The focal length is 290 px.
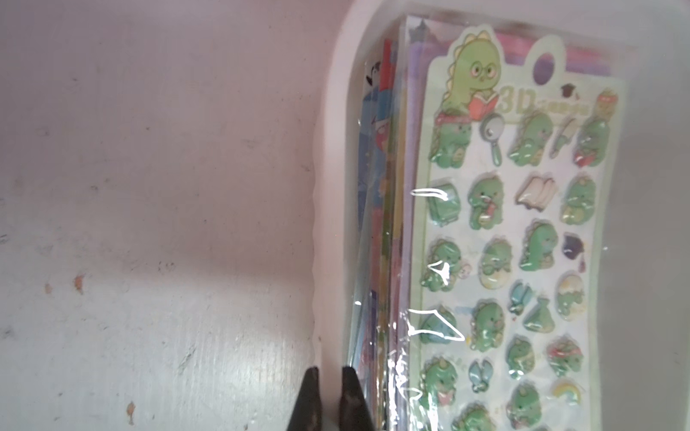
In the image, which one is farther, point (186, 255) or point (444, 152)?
point (186, 255)

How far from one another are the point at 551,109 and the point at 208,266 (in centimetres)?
16.2

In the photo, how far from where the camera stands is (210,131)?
0.133 meters

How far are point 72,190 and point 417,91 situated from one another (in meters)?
0.151

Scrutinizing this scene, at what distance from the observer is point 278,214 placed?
14.3 centimetres

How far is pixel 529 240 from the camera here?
0.131 meters

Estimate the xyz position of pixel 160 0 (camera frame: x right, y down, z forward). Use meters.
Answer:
(-0.083, -0.090, 0.125)

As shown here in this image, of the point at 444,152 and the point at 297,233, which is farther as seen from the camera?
the point at 297,233

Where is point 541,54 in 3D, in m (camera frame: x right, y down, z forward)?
(0.074, -0.057, 0.117)

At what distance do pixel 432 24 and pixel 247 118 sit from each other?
8.6cm

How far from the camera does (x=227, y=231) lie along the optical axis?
13.7cm

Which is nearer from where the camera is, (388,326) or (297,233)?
(388,326)

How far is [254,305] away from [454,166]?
0.110 metres

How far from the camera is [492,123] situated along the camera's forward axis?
0.381 ft

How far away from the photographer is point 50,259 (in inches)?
4.66

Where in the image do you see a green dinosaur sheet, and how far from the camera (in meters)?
[512,260], 0.129 meters

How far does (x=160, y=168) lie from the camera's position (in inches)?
5.05

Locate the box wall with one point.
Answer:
[330,237]

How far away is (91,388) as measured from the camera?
0.125 m
